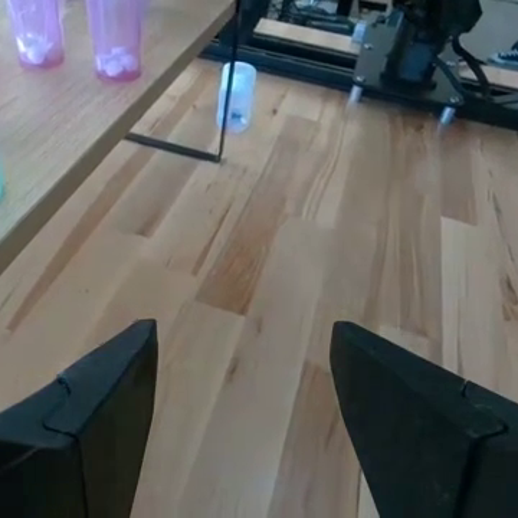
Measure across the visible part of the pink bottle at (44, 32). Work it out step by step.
Real size: about 2.3 cm
Edges: (14, 35), (61, 31)
Apparent size = sqrt((61 - 14)^2 + (35 - 31)^2) = 47 px
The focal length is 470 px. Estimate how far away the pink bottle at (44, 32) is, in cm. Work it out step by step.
Distance = focal length * real size / apparent size = 470 * 2.3 / 47 = 23.0 cm
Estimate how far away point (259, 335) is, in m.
0.308
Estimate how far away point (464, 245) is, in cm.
38.4
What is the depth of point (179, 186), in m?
0.407
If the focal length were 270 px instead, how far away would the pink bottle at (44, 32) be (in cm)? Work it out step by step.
Distance = focal length * real size / apparent size = 270 * 2.3 / 47 = 13.2 cm
